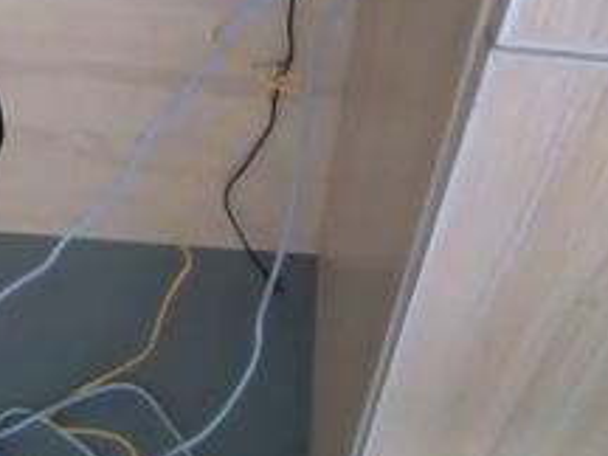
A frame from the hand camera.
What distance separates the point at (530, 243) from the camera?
About 0.465 m
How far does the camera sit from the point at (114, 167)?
About 1.125 m
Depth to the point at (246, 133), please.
About 1.069 m
